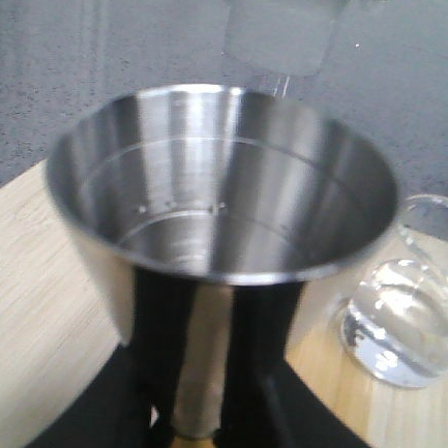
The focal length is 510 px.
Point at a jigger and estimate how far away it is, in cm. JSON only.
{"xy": [209, 199], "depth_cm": 10.7}
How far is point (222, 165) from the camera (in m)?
0.10
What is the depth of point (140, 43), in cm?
48.7
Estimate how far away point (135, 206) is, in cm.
10.0
